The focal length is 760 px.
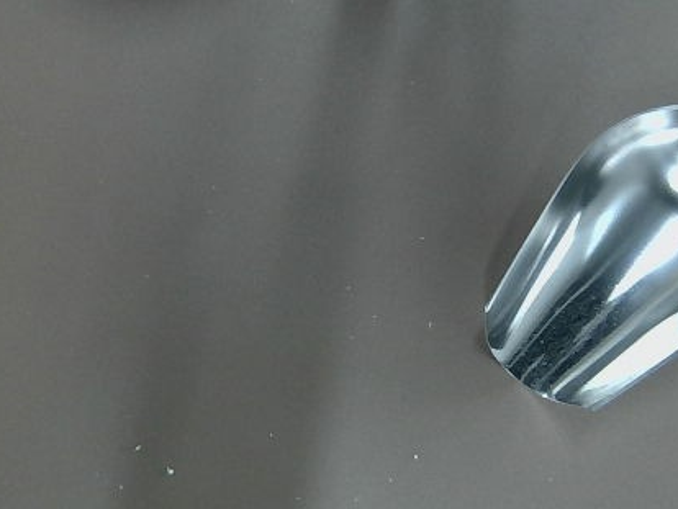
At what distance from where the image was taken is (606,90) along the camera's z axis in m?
0.368

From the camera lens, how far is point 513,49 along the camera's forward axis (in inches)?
14.66

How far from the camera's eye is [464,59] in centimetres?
37.3

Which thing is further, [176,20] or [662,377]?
[176,20]

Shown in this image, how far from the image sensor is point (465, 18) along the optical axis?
14.77 inches

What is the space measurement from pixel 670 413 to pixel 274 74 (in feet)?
0.827

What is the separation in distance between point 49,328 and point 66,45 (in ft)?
0.462

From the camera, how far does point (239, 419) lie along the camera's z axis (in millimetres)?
364

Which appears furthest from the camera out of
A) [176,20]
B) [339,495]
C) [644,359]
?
[176,20]

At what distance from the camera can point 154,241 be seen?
374 millimetres

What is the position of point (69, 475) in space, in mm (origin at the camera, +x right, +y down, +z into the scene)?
(-129, 106, 366)

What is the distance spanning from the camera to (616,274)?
0.335 metres

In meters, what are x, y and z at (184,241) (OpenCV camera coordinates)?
(-0.075, -0.006, 0.373)

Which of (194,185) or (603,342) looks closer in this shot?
(603,342)

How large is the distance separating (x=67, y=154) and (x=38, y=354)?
99 millimetres

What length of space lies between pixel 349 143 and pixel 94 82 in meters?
0.130

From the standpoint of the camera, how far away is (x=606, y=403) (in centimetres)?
34.0

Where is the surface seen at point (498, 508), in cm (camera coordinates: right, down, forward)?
(7.5, 12.0, 35.2)

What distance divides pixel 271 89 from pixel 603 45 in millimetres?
165

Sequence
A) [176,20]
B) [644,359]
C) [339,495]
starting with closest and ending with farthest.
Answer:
[644,359] < [339,495] < [176,20]

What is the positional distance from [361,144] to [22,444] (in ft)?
0.716

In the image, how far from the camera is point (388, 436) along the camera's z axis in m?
0.358

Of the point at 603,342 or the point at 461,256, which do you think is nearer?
the point at 603,342
